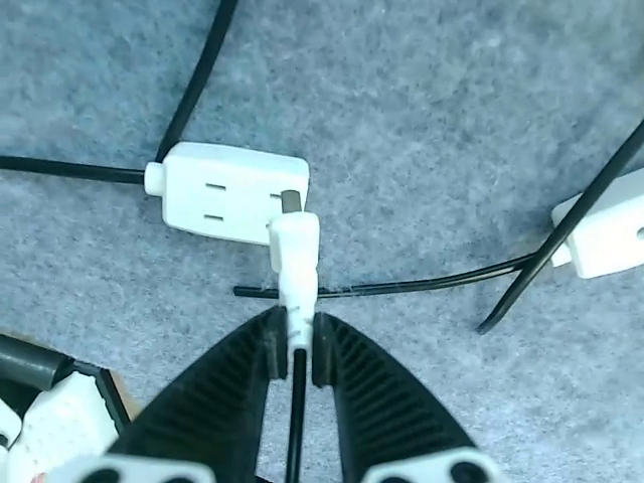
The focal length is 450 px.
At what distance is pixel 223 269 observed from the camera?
7.45 inches

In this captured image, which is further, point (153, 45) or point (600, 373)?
point (600, 373)

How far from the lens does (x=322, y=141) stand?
0.16 meters

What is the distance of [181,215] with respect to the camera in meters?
0.16

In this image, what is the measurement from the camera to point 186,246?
0.602 ft

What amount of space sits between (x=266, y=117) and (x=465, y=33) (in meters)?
0.07

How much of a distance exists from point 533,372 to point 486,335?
37 millimetres

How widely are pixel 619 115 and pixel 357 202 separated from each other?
9.7 cm

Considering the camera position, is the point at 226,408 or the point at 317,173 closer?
the point at 226,408

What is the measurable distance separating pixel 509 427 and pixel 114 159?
22.9cm

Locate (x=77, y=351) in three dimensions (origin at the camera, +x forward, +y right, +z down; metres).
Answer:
(0.210, -0.117, 0.050)

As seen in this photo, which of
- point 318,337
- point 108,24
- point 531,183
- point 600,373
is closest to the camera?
point 318,337

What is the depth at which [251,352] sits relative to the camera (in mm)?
107

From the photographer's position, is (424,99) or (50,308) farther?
(50,308)

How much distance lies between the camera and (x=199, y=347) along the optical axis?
8.30 inches

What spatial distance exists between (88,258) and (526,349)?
0.651 feet

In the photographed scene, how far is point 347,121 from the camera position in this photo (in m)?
0.16

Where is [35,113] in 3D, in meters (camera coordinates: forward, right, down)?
(0.155, -0.102, -0.044)

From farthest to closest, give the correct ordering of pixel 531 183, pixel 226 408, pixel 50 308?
pixel 50 308 → pixel 531 183 → pixel 226 408

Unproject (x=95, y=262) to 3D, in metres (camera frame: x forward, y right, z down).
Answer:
(0.186, -0.097, 0.008)

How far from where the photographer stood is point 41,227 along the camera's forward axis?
0.583ft

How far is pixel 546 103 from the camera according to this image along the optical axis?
0.16 meters
